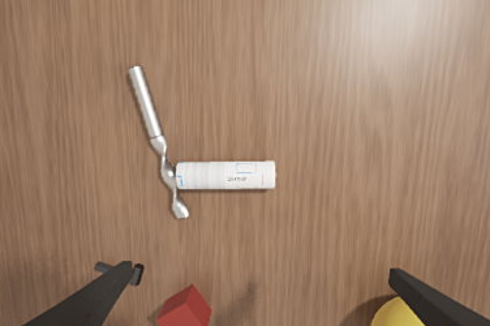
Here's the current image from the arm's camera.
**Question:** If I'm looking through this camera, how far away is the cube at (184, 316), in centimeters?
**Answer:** 21.7 centimetres.

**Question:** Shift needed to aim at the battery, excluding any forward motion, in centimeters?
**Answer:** 1.6 centimetres to the left, 2.3 centimetres up.

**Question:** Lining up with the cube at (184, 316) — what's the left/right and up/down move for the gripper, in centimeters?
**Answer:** 4.5 centimetres to the left, 7.5 centimetres down.

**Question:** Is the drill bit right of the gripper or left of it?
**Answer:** Left.

